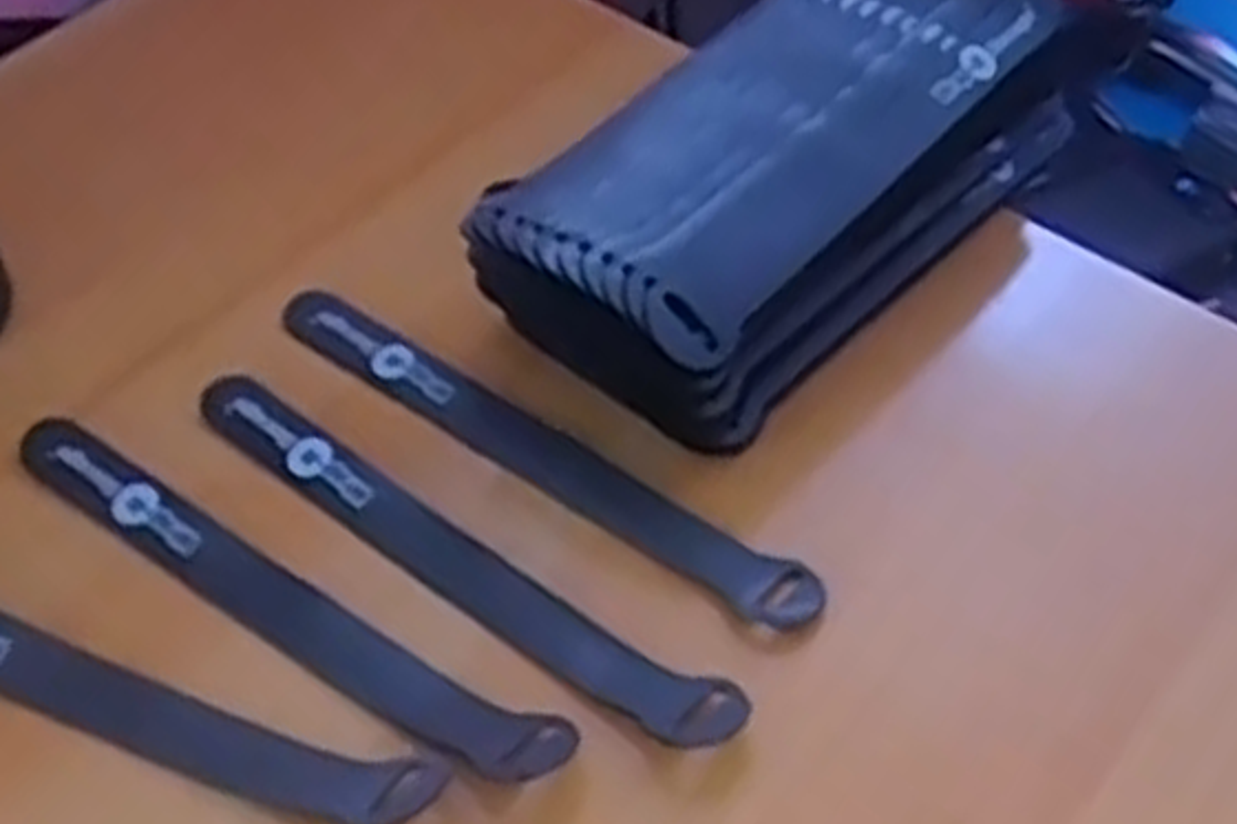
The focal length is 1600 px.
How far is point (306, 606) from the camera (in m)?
0.43
